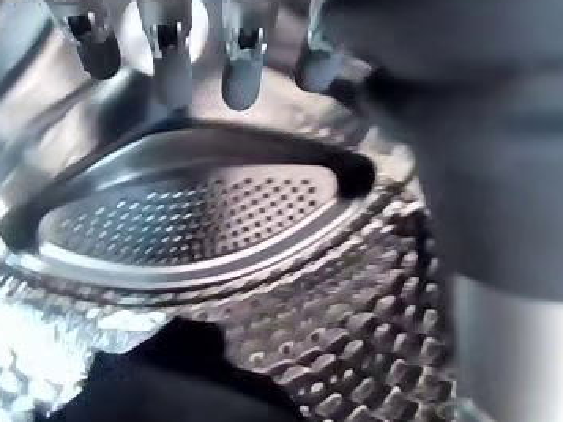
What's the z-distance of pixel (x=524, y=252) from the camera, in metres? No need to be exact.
0.07 metres
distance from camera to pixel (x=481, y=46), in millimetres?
55 millimetres
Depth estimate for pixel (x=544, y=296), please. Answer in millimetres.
70 millimetres
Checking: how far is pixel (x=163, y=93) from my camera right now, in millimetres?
261 millimetres
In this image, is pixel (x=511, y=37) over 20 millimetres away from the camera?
Yes
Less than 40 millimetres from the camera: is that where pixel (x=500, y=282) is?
No
